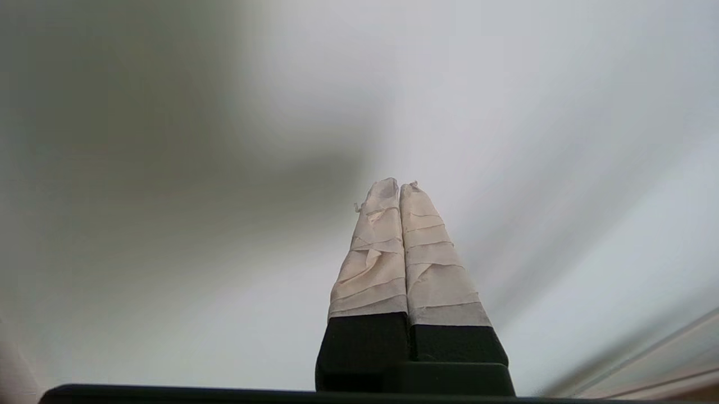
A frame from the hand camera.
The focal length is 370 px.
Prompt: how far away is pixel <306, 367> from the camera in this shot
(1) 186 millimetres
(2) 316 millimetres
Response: 2

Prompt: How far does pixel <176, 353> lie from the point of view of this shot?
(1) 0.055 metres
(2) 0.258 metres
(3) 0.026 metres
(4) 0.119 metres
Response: 2

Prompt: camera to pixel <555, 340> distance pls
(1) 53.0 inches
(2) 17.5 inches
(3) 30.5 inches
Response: 2

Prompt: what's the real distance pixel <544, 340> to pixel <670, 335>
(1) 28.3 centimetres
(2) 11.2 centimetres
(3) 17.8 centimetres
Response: 1

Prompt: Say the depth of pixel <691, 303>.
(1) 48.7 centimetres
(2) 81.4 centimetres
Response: 1

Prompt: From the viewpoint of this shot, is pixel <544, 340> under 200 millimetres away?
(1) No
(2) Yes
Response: 1

